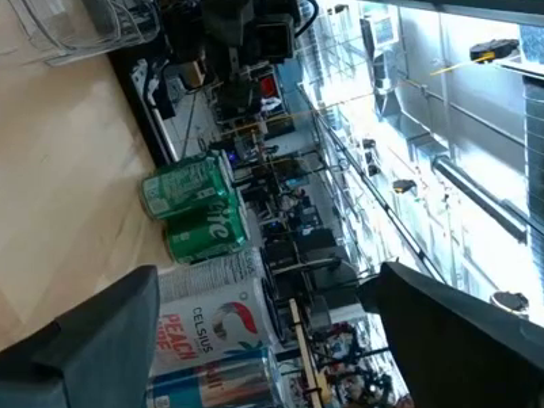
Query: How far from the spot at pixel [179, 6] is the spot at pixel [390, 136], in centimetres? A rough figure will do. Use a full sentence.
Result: In the real scene, the spot at pixel [390, 136] and the spot at pixel [179, 6] are separated by 480 cm, point to point.
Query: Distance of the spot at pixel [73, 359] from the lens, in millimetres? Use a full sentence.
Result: The distance between the lens and the spot at pixel [73, 359] is 59 mm.
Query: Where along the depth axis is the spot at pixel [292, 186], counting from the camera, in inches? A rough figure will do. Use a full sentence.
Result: The camera sees the spot at pixel [292, 186] at a depth of 187 in.
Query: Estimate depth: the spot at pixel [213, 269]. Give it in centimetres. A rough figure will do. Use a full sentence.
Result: Looking through the camera, the spot at pixel [213, 269] is about 43 cm away.
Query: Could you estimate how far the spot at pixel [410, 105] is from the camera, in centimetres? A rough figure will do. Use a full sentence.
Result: The distance between the lens and the spot at pixel [410, 105] is 513 cm.
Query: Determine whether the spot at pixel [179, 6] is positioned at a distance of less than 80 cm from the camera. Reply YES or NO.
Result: YES
